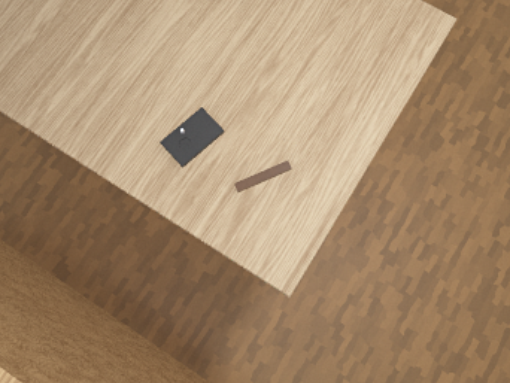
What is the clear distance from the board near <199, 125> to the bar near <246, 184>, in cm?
10
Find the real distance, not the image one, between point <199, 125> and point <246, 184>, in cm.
17
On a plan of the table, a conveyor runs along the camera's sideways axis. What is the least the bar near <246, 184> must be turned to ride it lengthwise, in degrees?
24
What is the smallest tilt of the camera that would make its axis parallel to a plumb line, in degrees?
13
